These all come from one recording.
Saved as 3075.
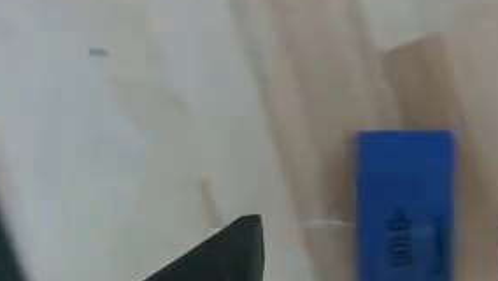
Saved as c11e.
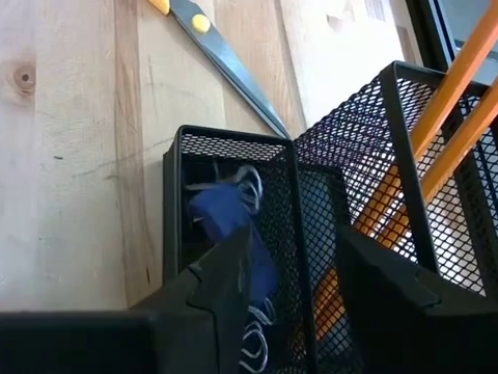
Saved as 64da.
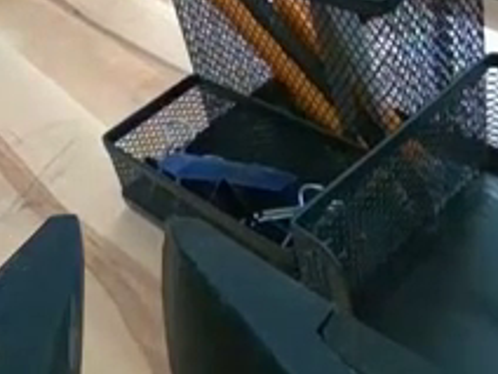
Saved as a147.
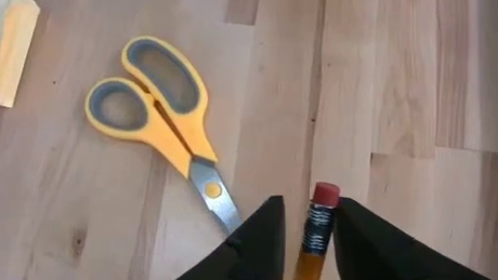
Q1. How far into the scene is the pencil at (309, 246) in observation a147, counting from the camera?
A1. 3.9 inches

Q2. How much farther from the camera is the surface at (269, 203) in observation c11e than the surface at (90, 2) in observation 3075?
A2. 1.1 inches

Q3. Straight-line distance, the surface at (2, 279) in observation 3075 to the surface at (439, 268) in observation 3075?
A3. 4.0 inches

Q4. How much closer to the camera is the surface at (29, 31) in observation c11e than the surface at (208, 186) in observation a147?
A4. 2.7 inches

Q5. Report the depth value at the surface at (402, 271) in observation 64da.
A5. 11.3 inches

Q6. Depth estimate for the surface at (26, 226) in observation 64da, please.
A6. 13.1 inches

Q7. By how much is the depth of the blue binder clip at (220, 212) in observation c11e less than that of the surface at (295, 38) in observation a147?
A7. 4.6 inches

